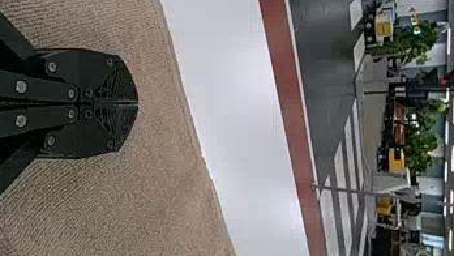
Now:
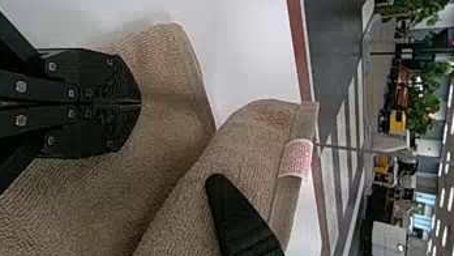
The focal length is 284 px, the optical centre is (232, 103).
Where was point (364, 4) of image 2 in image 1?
[355, 46]
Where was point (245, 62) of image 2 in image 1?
[227, 134]
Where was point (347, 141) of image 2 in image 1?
[347, 182]
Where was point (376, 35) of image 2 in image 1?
[368, 75]
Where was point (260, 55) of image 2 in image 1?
[243, 125]
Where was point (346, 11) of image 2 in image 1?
[337, 52]
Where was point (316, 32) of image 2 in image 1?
[309, 74]
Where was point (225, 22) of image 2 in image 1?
[205, 100]
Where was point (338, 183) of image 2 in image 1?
[340, 227]
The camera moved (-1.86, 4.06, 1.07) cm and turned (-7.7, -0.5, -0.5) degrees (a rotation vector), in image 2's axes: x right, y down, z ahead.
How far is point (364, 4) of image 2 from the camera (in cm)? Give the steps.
Same point in image 1: (355, 46)
Lens distortion: small
With the camera's turn undone = (355, 46) rotated by (7.7, 0.5, 0.5) degrees = (363, 6)
Shift in y = 6 - 4 = 2 px, too small to triangulate
Depth ~ 539.3 cm
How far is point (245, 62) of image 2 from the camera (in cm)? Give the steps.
Same point in image 1: (227, 134)
Lens distortion: small
With the camera's turn undone = (227, 134) rotated by (7.7, 0.5, 0.5) degrees = (229, 96)
Shift in y = 96 - 62 = 34 px
Pixels from centre = 96 - 103 = -7 px
Depth = (focal length * move down - pixels from centre * move ahead) / shift = (284 * 4.06 - (-7) * 1.07) / 34 = (1153.04 - (-7.49)) / 34 = 1160.53 / 34 = 34.1 cm
